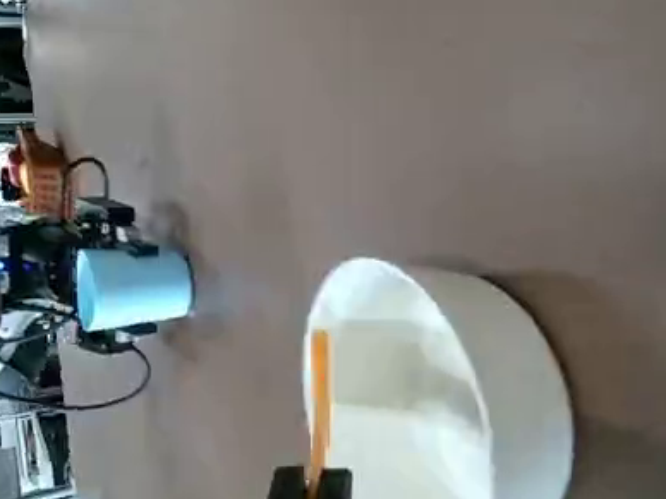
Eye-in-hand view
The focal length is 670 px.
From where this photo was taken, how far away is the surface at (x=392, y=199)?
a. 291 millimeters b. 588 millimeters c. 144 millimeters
a.
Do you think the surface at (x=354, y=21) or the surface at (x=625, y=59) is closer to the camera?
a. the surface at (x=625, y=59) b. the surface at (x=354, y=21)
a.
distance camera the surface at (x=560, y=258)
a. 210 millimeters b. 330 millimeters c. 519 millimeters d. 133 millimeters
a.
